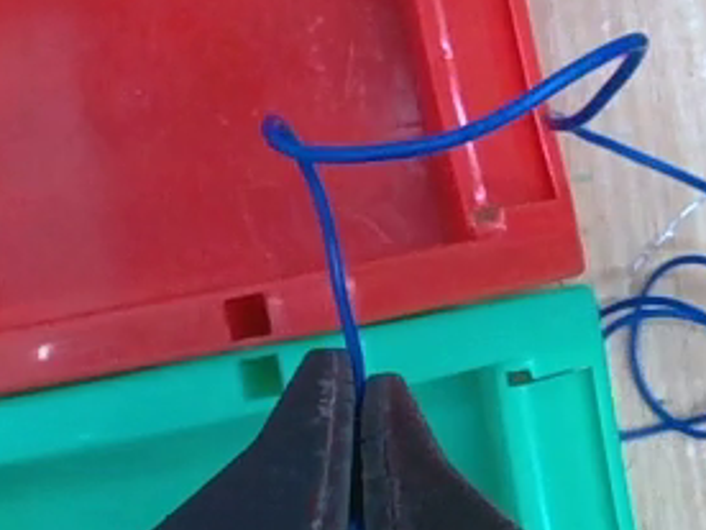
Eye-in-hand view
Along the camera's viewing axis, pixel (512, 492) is 20 centimetres out.
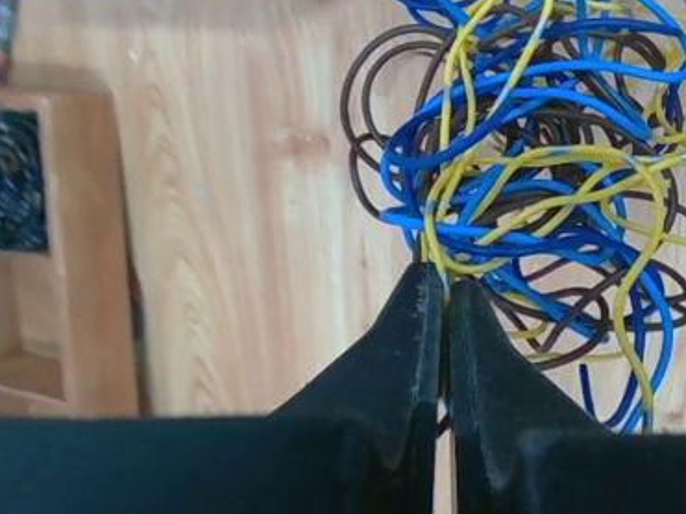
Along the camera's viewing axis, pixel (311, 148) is 41 centimetres out.
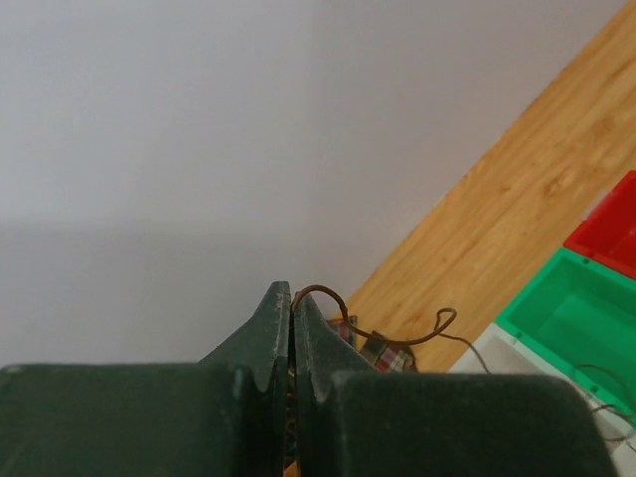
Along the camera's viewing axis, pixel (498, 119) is 76 centimetres out.
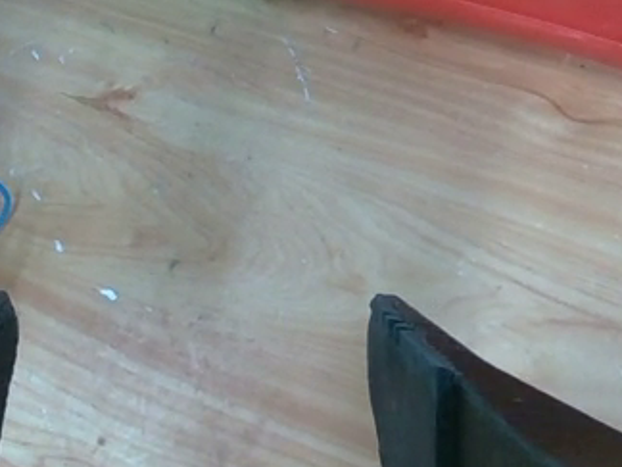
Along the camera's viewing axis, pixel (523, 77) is 28 centimetres out.
